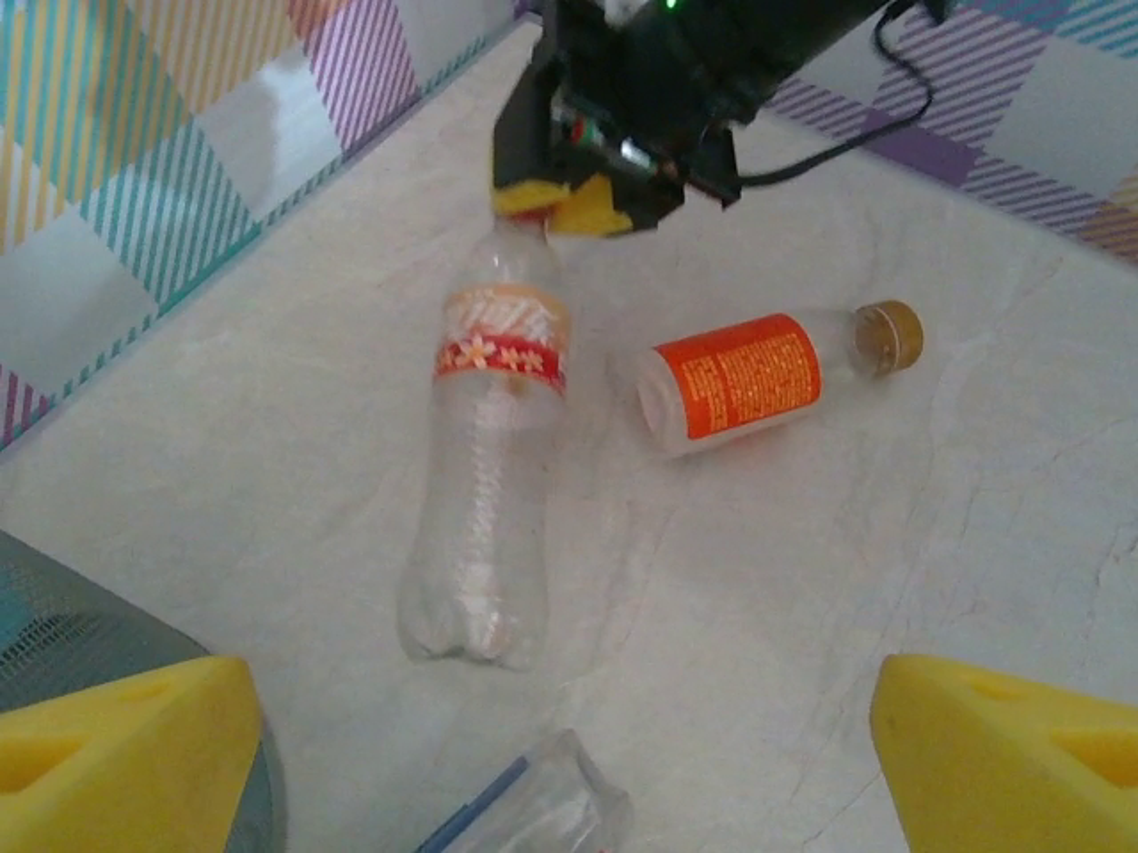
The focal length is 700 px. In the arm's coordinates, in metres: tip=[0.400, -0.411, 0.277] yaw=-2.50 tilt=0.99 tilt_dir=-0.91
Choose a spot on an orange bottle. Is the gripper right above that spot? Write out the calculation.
Orange bottle: at (747, 377)
Spot straight below the gripper: (578, 788)
Error right in the image ≈ 0.086 m
Error up in the image ≈ 0.178 m
Image right, in the arm's axes = (cos(yaw), sin(yaw)) = (cos(-2.50), sin(-2.50)) = (-0.801, -0.598)
Image up, in the arm's axes = (-sin(yaw), cos(yaw)) = (0.598, -0.801)
Move = error right * image right + error up * image up = 0.086 * (-0.801, -0.598) + 0.178 * (0.598, -0.801) = (0.038, -0.194) m
Target = tip + move = (0.400, -0.411) + (0.038, -0.194) = (0.438, -0.605) m
Length of the move = sqrt(0.038^2 + (-0.194)^2) = 0.198 m
Lined up (within 0.02 m)? 0.198 >= 0.02, so no
